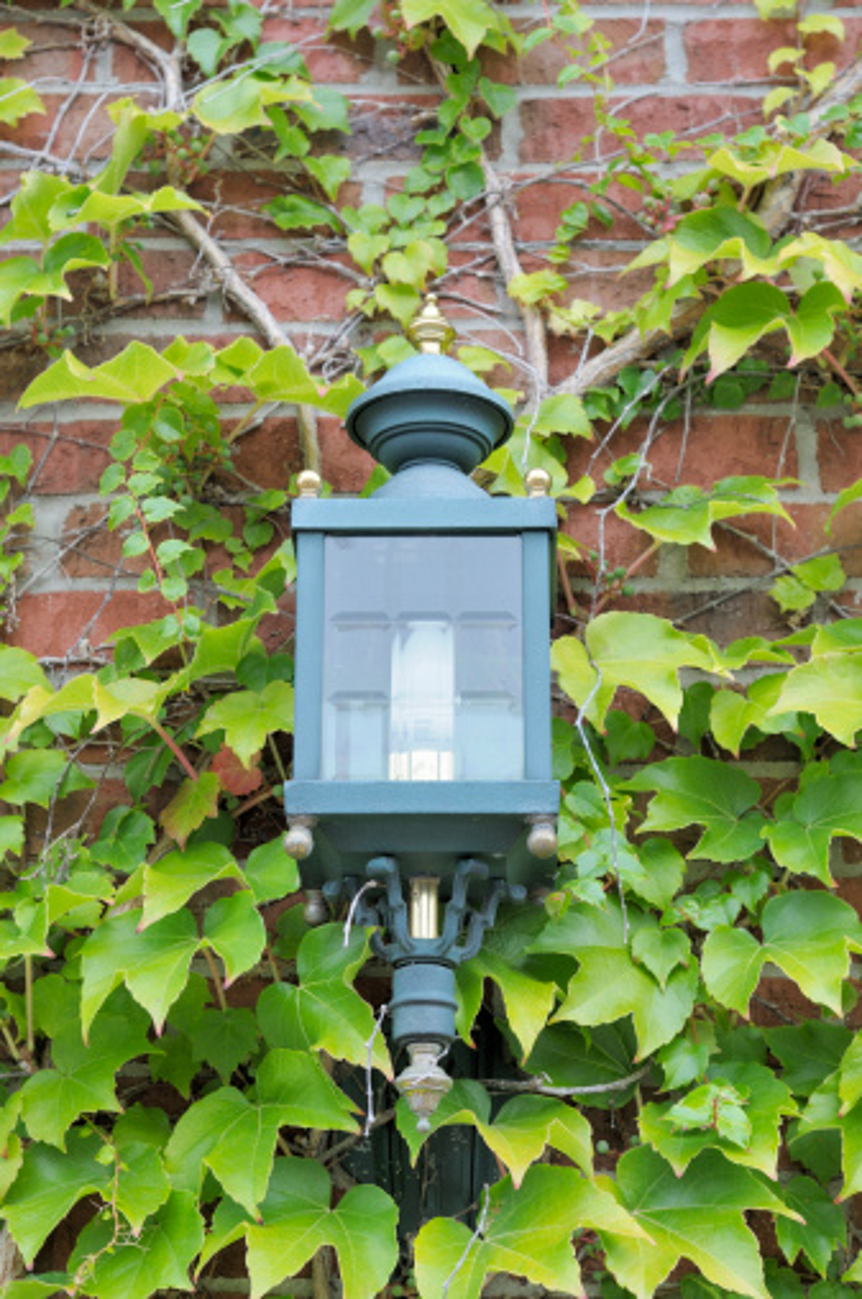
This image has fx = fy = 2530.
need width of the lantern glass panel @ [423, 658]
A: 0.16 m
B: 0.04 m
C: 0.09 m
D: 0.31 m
A
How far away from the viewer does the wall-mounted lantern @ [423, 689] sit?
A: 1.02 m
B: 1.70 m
B
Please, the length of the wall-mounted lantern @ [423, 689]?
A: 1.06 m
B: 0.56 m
B
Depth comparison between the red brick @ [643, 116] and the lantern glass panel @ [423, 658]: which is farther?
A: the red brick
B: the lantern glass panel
A
